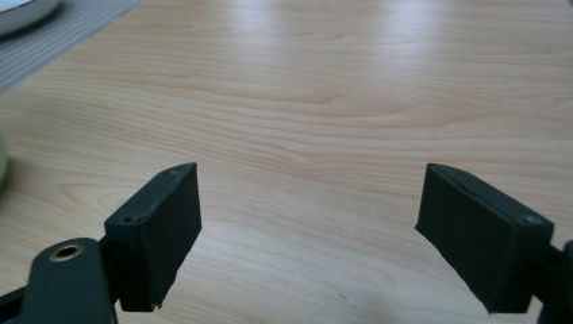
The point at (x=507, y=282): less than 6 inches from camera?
Yes
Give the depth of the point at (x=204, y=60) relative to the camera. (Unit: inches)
About 10.9 inches
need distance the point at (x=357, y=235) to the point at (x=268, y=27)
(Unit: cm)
About 24.8 centimetres
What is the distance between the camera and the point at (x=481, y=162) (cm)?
About 17.3 centimetres
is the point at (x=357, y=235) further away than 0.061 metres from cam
Yes
